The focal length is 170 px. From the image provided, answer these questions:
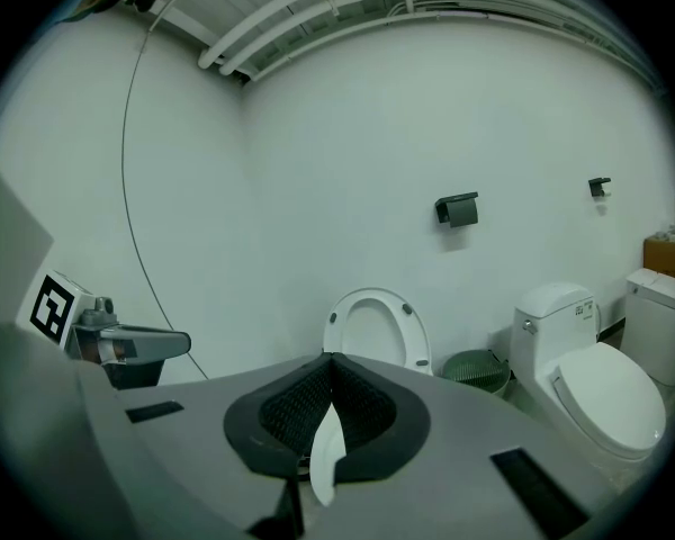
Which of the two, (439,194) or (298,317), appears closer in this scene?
(439,194)

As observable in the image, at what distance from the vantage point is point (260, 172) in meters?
1.027

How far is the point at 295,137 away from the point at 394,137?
0.613m

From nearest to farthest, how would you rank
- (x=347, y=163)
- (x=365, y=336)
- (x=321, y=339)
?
(x=365, y=336) < (x=347, y=163) < (x=321, y=339)

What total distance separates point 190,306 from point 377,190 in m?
1.031

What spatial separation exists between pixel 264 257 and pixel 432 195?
3.431 feet

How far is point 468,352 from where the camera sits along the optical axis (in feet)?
2.498

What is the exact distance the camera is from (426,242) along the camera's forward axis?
2.557ft

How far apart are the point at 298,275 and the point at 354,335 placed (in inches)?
22.75

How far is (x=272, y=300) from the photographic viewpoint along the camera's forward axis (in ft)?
3.528

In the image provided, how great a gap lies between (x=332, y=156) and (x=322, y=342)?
114.1 centimetres

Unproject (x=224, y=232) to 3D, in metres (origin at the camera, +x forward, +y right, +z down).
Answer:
(0.805, -0.611, -0.205)

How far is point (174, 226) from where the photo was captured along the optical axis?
1.803ft

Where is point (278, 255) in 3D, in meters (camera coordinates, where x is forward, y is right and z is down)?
(1.075, -0.387, -0.092)

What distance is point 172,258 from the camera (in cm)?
53.1

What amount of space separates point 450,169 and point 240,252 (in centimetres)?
120.0

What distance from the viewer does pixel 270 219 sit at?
1.054 m

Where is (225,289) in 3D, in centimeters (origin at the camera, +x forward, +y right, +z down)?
(76.1, -56.5, 10.1)

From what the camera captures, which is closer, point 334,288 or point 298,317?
point 334,288

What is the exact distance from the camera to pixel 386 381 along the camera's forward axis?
7.4 cm

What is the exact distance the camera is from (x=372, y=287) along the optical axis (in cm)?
59.0

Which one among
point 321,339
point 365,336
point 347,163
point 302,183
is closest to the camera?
point 365,336

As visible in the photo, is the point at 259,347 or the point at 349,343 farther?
the point at 259,347
